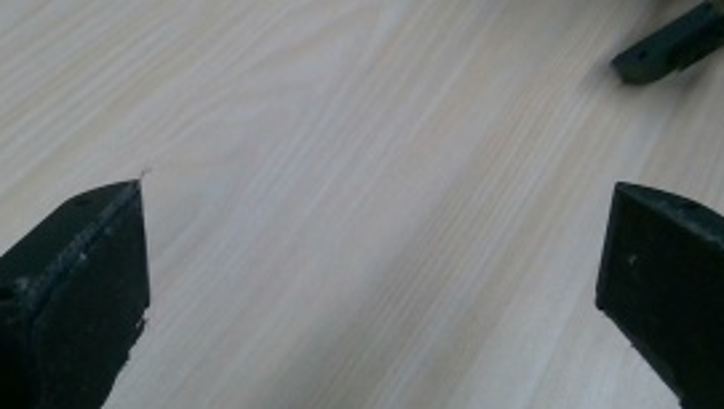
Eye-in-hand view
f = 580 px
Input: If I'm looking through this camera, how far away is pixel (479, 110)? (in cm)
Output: I'd estimate 23.9 centimeters.
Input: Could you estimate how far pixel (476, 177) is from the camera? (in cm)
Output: 22.3 centimeters from the camera.
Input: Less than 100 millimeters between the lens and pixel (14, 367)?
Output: yes
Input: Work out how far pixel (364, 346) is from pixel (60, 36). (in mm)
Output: They're about 181 millimeters apart.
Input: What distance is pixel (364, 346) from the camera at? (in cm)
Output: Its depth is about 18.9 centimeters.
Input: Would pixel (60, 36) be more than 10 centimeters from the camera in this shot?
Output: yes
